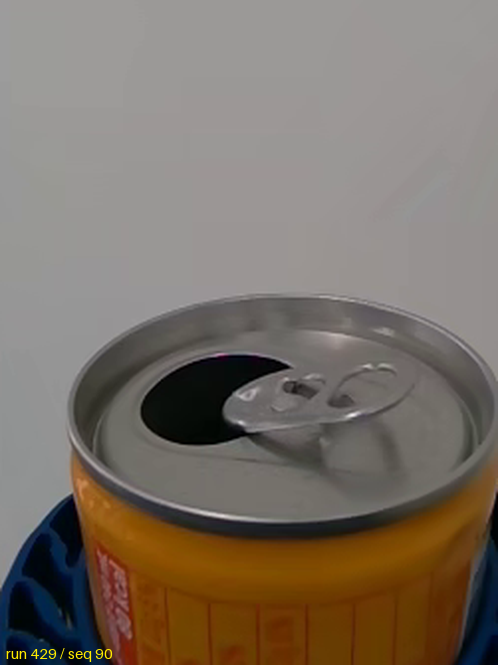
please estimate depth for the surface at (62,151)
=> 32 cm
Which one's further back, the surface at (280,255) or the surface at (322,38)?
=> the surface at (280,255)
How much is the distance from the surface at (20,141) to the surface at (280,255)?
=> 14 cm
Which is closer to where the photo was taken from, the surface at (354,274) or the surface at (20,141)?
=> the surface at (354,274)
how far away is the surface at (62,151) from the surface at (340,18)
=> 15 cm
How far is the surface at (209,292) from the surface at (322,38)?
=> 12 cm
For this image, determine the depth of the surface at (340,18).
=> 21 cm
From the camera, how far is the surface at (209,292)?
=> 30 cm
